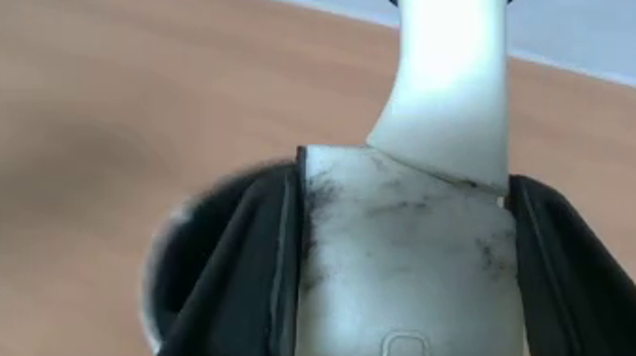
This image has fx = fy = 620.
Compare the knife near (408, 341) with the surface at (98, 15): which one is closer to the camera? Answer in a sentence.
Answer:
Out of the knife near (408, 341) and the surface at (98, 15), closest to the camera is the knife near (408, 341).
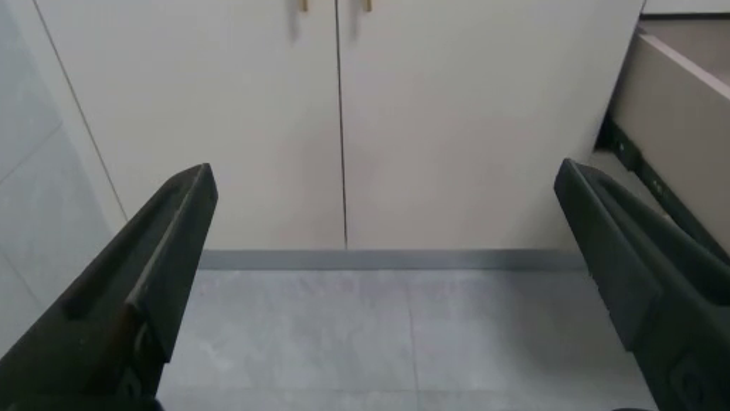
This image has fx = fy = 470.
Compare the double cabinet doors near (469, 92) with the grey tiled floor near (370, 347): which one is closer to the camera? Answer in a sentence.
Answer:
Out of the double cabinet doors near (469, 92) and the grey tiled floor near (370, 347), closest to the camera is the double cabinet doors.
